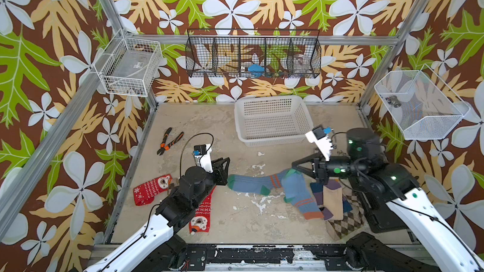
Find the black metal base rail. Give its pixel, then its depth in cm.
(204, 258), 75.3 cm
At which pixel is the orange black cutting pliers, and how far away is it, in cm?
(164, 145), 104.3 cm
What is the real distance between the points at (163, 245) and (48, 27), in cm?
70.0
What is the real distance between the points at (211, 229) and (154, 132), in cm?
58.2
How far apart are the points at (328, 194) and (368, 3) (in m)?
0.77
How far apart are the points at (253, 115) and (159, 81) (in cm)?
52.5
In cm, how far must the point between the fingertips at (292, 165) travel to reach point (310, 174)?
6.1
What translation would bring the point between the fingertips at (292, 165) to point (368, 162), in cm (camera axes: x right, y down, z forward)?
14.5, -3.2, -14.1
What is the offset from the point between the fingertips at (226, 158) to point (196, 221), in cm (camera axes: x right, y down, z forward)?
-11.6, 24.8, 5.5
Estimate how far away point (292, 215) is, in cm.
85.5
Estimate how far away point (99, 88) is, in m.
0.81
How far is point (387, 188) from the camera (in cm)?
45.8
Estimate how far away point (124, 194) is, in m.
0.96
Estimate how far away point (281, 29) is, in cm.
93.1
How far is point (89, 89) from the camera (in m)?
0.71
